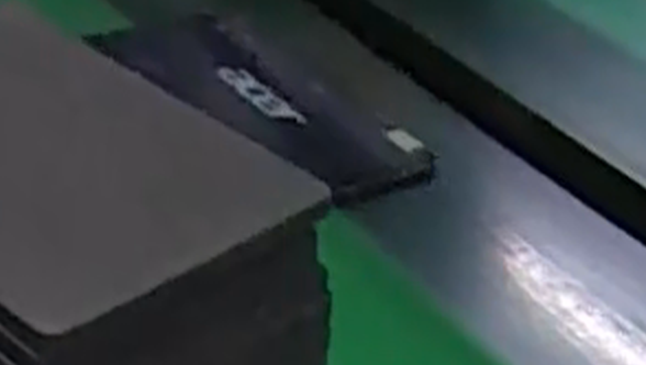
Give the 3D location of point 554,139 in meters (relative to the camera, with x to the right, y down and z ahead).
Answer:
(0.172, -0.032, 0.929)

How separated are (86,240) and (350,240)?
279 mm

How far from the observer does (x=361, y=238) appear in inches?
30.96

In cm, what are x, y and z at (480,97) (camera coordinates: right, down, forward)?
(12.5, -6.7, 99.5)

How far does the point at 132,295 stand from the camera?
0.475 m

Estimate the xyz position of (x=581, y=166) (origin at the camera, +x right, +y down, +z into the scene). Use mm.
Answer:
(185, -12, 897)

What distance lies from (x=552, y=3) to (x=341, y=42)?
0.229 metres

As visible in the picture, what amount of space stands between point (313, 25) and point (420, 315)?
1.459ft

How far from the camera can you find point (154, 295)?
47.6cm

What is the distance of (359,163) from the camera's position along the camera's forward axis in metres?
0.932

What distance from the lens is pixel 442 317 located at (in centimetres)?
75.3

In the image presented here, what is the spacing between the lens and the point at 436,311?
758 millimetres

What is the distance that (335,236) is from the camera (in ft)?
2.473

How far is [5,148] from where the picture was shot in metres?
0.586

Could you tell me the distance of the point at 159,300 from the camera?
0.479 meters
